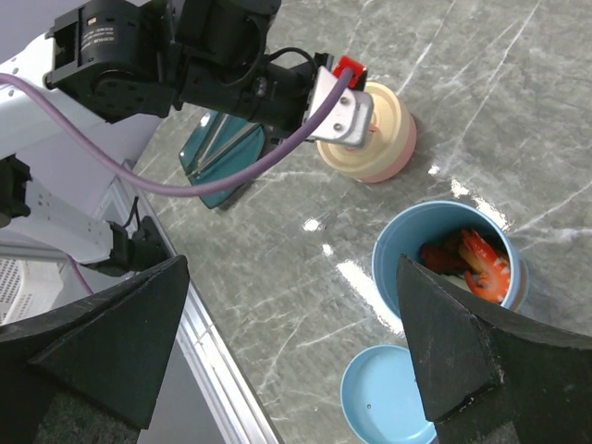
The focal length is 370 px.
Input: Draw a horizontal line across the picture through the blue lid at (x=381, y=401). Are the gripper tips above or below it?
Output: In the picture, the gripper tips are above the blue lid at (x=381, y=401).
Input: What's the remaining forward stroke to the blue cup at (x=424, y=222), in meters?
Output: That'd be 0.13m.
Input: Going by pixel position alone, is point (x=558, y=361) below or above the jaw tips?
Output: Point (x=558, y=361) appears below the jaw tips in the photo.
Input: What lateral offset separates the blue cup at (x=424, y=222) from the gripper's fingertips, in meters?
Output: 0.11m right or so.
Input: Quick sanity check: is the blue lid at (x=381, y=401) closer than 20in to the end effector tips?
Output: yes
